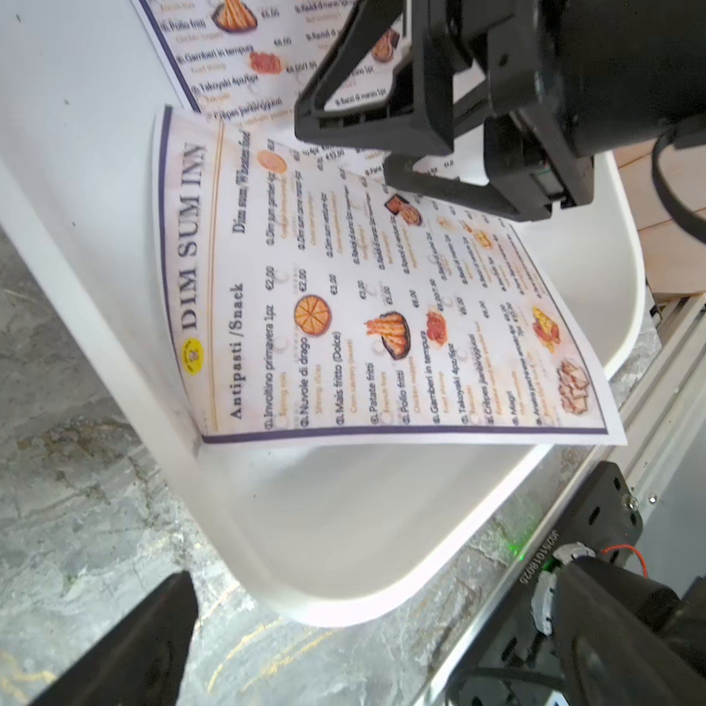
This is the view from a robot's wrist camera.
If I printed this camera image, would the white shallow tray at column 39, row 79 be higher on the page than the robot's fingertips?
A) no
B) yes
B) yes
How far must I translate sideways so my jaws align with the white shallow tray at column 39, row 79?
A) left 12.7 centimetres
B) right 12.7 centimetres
A) left 12.7 centimetres
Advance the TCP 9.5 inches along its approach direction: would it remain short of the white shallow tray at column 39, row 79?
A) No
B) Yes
A) No
